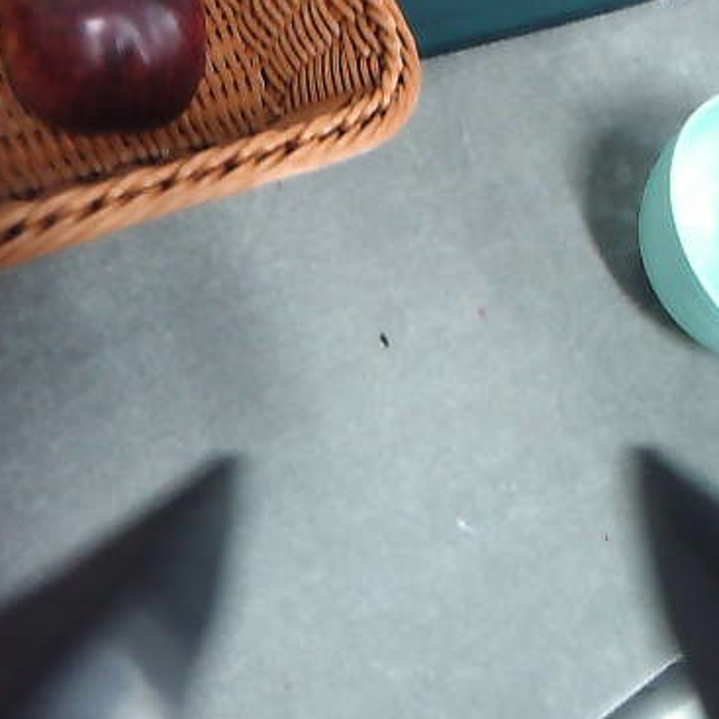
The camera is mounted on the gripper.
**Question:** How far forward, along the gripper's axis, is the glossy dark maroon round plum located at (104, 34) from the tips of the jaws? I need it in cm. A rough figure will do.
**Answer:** Estimated 17 cm.

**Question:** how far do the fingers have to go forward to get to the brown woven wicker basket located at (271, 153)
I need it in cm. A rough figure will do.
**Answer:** 16 cm.

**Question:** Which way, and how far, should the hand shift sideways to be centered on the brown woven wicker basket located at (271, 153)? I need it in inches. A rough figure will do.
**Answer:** Probably 2 in left.

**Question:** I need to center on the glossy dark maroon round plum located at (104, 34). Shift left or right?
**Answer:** left

